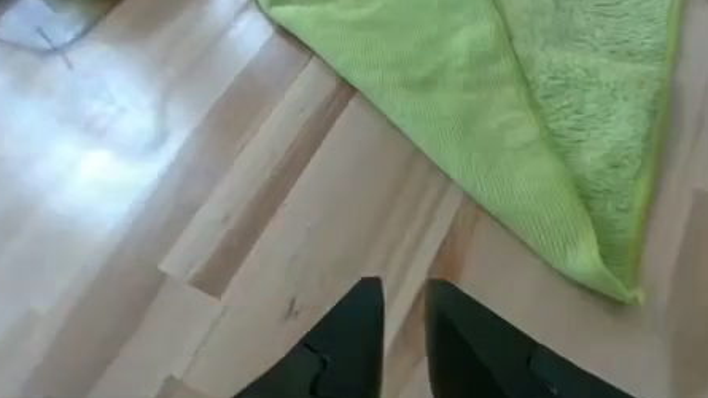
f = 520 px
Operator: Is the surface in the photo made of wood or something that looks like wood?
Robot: Yes, the surface has a wood-grain look.
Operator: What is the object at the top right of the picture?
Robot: A green cloth or towel
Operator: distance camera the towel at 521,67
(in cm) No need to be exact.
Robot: 30
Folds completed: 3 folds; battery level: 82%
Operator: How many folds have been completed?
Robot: 3 folds have been completed.
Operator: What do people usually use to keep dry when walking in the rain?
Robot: An umbrella or raincoat
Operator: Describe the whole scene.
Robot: A light green cloth lies partly folded on a pale wooden surface made of many strips. Two dark gripper fingers reach in from the bottom edge, and bright light reflects off the wood on the left.
